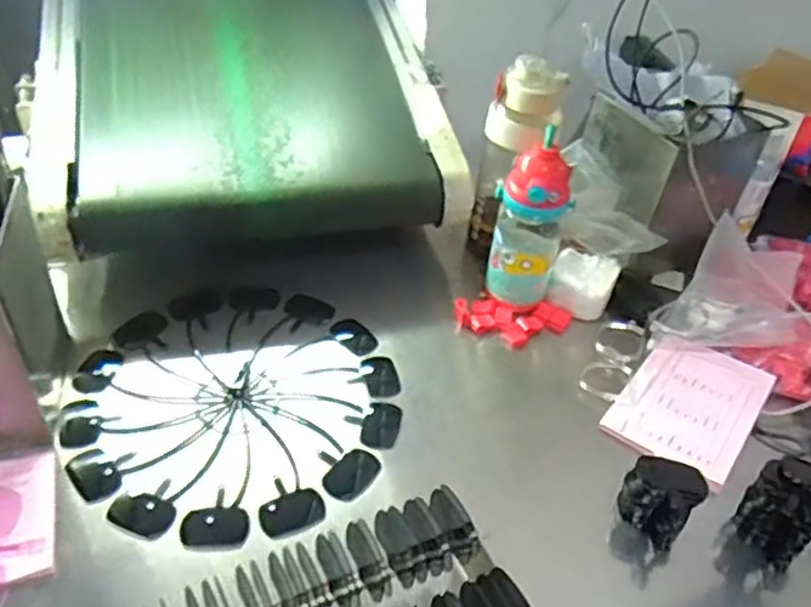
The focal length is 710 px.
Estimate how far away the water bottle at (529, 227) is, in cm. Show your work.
Edges: (554, 124), (502, 302)
True size ~ 21.5 cm
Size in the image = sqrt((554 - 502)**2 + (302 - 124)**2) = 185 px
Depth = focal length * true size / size in the image = 710 * 21.5 / 185 = 82.5 cm
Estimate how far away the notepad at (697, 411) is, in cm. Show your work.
Edges: (630, 379), (746, 441)
True size ~ 13.9 cm
Size in the image = sqrt((746 - 630)**2 + (441 - 379)**2) = 132 px
Depth = focal length * true size / size in the image = 710 * 13.9 / 132 = 74.8 cm
